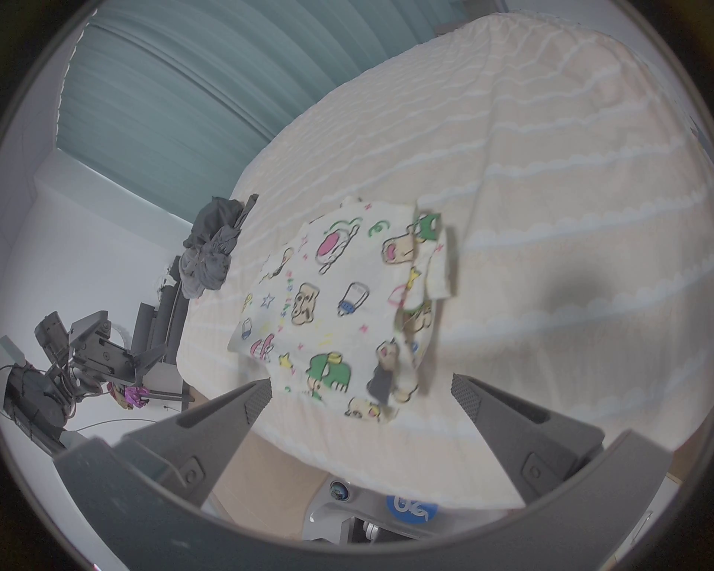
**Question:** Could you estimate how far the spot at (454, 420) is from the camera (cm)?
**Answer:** About 12.5 cm.

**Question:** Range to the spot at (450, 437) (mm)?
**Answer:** About 122 mm.

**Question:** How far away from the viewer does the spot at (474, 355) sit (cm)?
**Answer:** About 13.4 cm.

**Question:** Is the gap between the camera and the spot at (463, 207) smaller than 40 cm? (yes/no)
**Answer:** Yes.

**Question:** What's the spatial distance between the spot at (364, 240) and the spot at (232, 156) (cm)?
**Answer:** About 188.7 cm.

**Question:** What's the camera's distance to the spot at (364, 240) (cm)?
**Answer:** About 18.5 cm.

